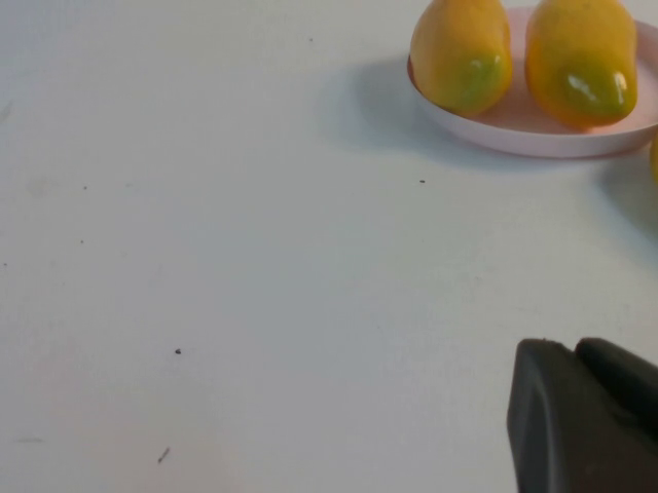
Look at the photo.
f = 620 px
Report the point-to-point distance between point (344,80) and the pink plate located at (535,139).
Straight line: 16.4cm.
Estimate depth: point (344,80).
46.5cm or so.
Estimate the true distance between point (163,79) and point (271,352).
~29.5cm
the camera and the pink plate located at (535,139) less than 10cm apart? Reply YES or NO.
NO
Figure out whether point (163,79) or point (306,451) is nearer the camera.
point (306,451)
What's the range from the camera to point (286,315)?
It's about 29.3cm away.
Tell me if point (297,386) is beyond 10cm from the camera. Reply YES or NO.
YES
